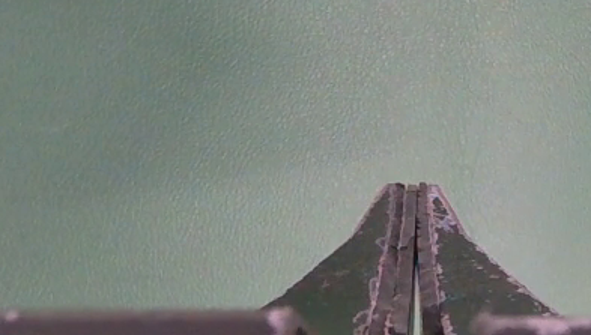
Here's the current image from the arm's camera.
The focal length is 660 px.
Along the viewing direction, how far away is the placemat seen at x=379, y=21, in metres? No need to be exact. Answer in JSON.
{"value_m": 0.25}
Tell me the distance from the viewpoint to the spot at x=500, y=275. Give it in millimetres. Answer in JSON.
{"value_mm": 88}
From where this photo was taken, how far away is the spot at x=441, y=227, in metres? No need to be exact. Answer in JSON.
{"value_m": 0.11}
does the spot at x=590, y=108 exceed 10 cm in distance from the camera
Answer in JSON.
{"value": true}
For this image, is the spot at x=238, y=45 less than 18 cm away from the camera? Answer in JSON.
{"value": false}
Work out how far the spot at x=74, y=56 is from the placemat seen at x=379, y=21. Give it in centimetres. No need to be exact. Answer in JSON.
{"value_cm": 11}
